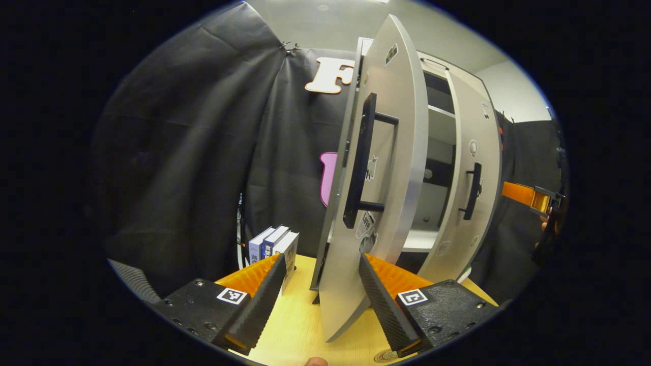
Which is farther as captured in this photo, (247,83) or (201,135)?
(247,83)

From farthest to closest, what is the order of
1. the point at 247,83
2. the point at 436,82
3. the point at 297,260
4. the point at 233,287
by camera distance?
the point at 297,260
the point at 247,83
the point at 436,82
the point at 233,287

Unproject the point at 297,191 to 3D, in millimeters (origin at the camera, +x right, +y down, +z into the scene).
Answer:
(-129, 32, 753)

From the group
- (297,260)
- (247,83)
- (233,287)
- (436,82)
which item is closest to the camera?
(233,287)

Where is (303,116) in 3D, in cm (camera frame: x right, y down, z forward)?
(-10.0, -37.3, 70.8)

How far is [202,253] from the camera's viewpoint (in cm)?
41.6

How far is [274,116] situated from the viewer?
2.204ft

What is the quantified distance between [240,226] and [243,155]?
0.369m

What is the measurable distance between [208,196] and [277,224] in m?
0.409

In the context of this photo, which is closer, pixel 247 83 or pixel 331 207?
pixel 331 207

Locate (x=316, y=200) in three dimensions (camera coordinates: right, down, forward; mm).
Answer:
(-41, 80, 756)

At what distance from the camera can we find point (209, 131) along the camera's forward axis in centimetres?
39.9

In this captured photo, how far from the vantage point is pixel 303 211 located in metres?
0.765

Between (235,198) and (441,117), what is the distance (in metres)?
0.801

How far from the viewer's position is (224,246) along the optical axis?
0.528m

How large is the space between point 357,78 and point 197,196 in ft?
2.020

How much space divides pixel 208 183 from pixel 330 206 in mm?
413

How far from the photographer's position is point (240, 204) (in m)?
0.645

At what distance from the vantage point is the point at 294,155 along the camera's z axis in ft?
2.406

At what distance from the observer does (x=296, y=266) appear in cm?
66.1

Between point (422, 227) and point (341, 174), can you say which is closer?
point (341, 174)

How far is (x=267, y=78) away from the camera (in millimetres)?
574

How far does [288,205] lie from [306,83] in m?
0.714
